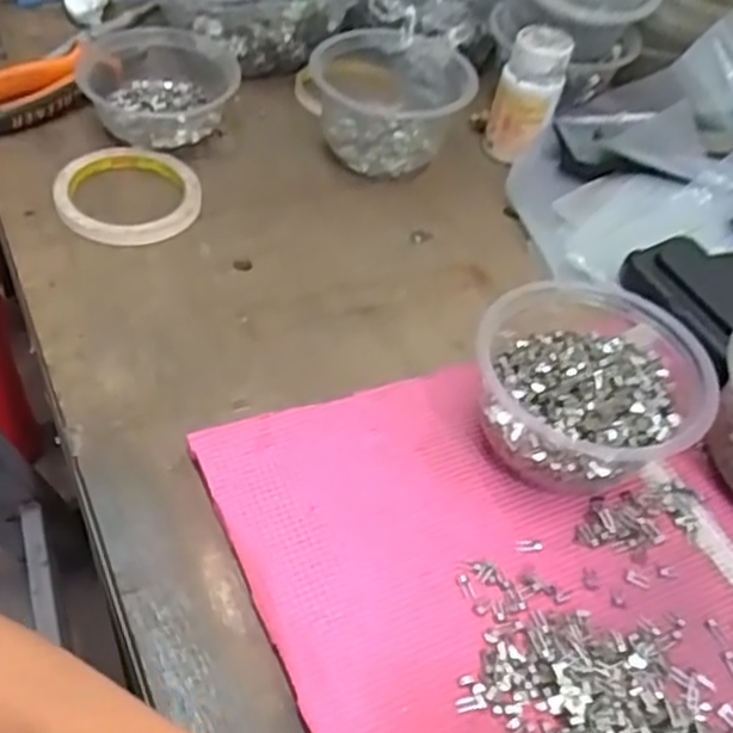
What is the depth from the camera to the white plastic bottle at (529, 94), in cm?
58.4
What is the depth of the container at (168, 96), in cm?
60.0
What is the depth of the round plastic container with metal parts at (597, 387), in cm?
42.2
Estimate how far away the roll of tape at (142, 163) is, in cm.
55.2
